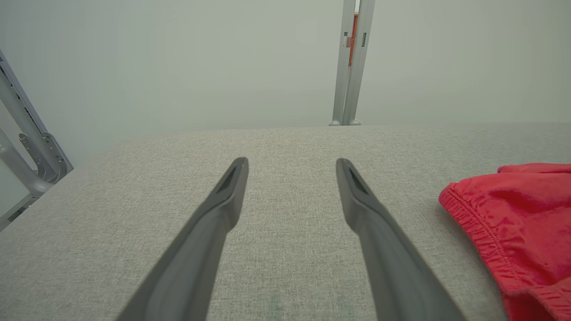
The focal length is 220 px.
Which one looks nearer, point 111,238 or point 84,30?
point 111,238

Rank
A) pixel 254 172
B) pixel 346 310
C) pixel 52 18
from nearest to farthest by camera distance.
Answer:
1. pixel 346 310
2. pixel 254 172
3. pixel 52 18

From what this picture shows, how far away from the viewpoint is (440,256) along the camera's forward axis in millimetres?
182

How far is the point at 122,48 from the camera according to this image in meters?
0.585

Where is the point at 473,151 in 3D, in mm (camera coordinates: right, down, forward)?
(280, -2, 316)

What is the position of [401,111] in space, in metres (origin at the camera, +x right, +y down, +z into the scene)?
(0.382, -0.136, 0.709)

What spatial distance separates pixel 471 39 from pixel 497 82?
0.613 ft

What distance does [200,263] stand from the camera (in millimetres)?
60

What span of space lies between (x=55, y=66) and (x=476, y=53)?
1.218 metres

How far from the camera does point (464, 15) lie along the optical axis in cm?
55.8

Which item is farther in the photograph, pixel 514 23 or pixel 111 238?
pixel 514 23

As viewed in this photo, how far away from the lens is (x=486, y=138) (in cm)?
35.8

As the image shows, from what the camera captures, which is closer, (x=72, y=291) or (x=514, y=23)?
(x=72, y=291)

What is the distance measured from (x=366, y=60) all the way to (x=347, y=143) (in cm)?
39.9

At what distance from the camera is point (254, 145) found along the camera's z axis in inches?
13.65

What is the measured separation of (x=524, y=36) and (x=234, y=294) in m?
0.953

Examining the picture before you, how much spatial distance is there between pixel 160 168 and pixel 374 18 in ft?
2.008

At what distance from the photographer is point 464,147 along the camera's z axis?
1.078 feet

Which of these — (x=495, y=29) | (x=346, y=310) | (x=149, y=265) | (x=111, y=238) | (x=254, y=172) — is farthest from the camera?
(x=495, y=29)

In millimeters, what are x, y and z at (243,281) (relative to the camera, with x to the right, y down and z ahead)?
(-32, 102, 172)

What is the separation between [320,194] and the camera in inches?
9.73

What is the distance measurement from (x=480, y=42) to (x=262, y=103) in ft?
2.140

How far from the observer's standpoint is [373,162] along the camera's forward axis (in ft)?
0.971
